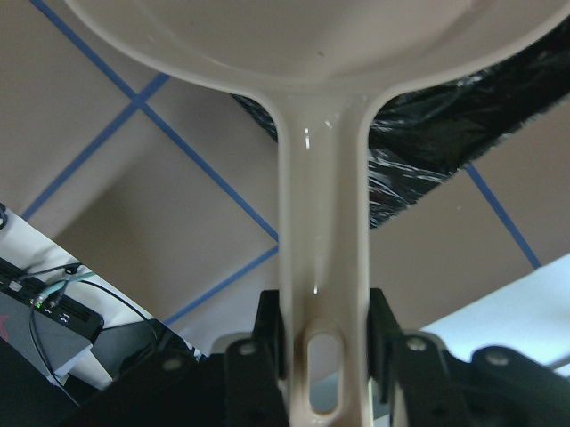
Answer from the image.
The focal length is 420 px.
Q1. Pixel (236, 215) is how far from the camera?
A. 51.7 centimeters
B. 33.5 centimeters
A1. A

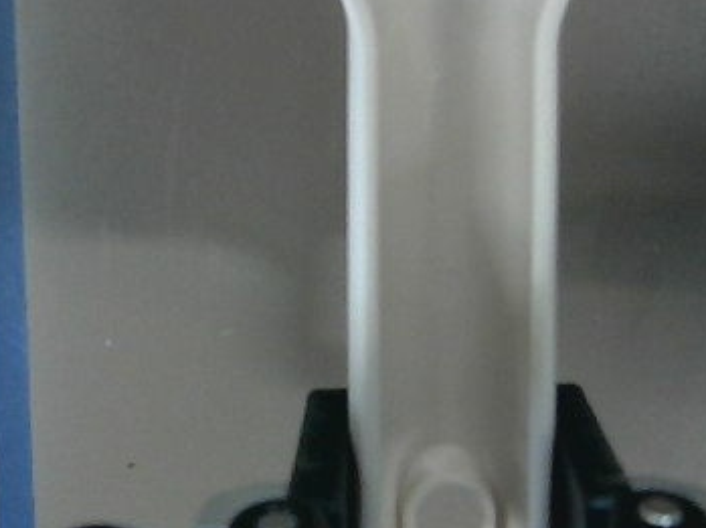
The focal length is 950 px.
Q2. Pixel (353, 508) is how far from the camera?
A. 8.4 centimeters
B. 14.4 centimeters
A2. B

